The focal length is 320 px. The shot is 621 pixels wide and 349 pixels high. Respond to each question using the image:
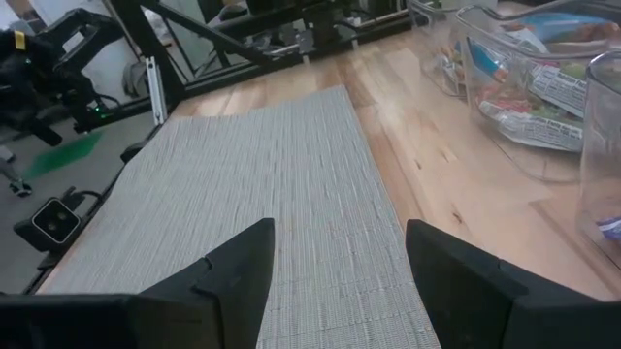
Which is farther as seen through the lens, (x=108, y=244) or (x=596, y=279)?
(x=108, y=244)

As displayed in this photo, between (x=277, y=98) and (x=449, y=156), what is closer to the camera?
(x=449, y=156)

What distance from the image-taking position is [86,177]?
8.547 ft

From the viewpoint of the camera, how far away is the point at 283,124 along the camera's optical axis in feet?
1.514

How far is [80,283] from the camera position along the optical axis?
0.301 m

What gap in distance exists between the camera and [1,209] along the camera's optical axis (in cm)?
256.8

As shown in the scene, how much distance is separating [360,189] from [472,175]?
9.9 cm

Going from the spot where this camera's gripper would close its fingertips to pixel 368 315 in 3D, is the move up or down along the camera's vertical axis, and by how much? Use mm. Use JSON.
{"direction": "down", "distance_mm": 72}

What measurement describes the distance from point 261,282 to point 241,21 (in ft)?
3.663

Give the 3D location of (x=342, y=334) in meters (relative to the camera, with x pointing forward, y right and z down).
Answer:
(0.198, 0.019, 0.101)

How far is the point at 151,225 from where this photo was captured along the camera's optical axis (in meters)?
0.347

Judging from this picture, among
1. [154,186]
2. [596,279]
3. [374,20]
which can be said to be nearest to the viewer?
[596,279]

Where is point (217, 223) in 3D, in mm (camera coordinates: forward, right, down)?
(319, -95, 48)

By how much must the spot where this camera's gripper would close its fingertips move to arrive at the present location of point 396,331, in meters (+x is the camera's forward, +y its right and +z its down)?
(0.082, 0.041, 0.076)

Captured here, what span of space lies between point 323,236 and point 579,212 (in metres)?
0.188

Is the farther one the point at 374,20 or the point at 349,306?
the point at 374,20

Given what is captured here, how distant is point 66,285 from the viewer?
0.999 feet

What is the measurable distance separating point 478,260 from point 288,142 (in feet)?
1.167

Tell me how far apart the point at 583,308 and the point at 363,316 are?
0.175 meters

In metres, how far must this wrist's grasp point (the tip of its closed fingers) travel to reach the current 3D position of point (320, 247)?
0.155

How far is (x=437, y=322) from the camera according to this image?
8.6cm

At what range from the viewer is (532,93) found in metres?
0.278

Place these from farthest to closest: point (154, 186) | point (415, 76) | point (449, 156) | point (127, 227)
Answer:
point (415, 76) > point (154, 186) > point (127, 227) > point (449, 156)

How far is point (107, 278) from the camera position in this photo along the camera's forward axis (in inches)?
11.70

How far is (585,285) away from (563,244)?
0.030 metres

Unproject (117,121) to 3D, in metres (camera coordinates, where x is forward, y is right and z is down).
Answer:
(0.759, -0.471, -0.132)

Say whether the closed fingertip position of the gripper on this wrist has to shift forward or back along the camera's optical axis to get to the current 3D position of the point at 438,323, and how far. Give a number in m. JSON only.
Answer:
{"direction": "back", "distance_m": 0.024}
